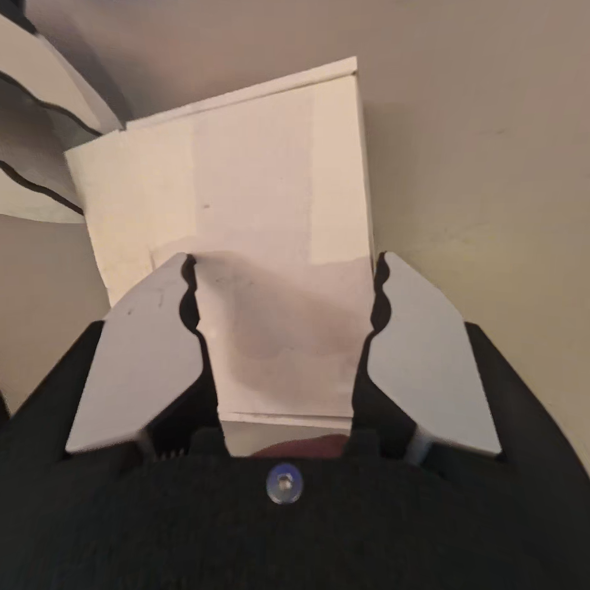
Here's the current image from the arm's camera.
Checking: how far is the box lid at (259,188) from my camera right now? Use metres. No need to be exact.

Around 0.12m.

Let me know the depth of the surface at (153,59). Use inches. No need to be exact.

Around 7in.

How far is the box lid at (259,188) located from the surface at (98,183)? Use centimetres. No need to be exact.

Around 9cm.

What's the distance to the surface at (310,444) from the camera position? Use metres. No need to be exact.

Around 0.22m.

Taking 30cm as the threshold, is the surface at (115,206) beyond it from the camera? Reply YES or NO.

NO.

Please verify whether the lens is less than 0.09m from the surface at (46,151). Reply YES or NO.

NO.

